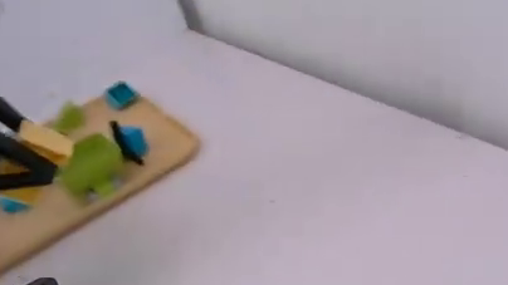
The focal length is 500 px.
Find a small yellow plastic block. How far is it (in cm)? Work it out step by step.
Pixel: (40, 138)
Opposite edges: (20, 126), (70, 155)
Span in pixels = sqrt((70 - 20)^2 + (155 - 126)^2) = 58 px
Real span: about 3.3 cm
Distance from the camera = focal length * real span / span in pixels = 500 * 3.3 / 58 = 28.4 cm
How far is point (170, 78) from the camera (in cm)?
75.8
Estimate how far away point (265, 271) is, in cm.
38.8
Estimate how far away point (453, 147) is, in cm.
46.5
